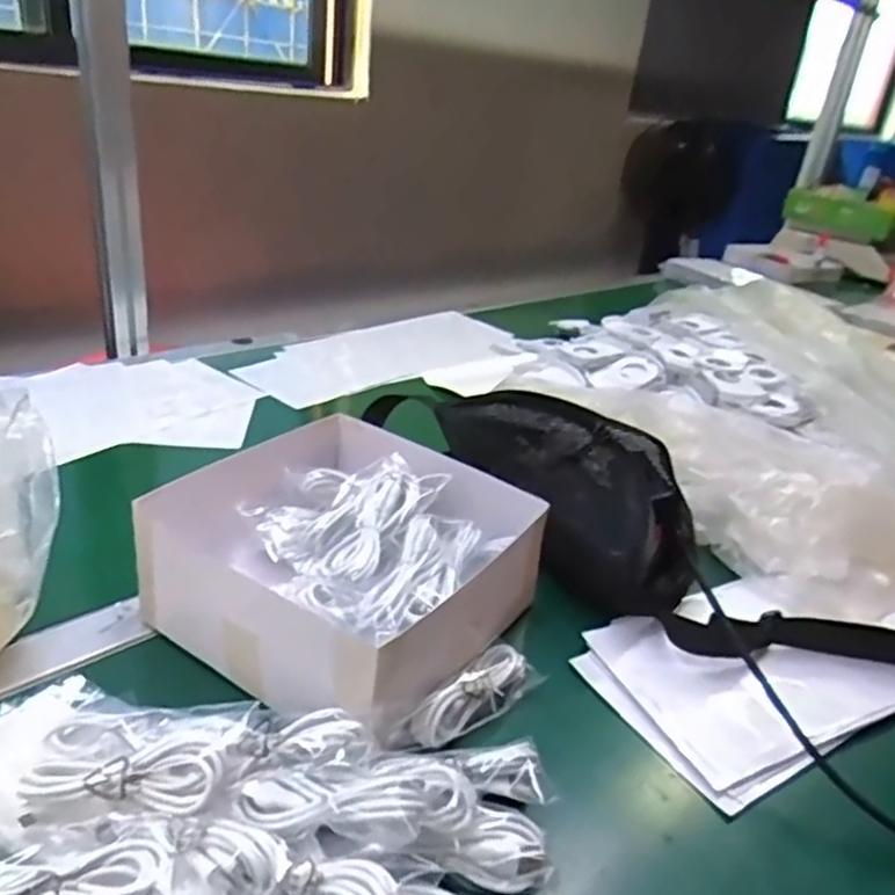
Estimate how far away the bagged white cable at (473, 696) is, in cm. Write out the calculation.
Opposite edges: (393, 749), (519, 652)
Physical size ≈ 9.9 cm
Size in pixels = √((519 − 393)² + (749 − 652)²) = 159 px
Focal length ≈ 740 px
Distance = focal length × physical size / size in pixels = 740 × 9.9 / 159 = 46.1 cm
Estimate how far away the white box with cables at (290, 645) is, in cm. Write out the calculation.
Opposite edges: (135, 567), (538, 567)
Physical size ≈ 28.4 cm
Size in pixels = 538 − 135 = 403 px
Distance = focal length × physical size / size in pixels = 740 × 28.4 / 403 = 52.1 cm
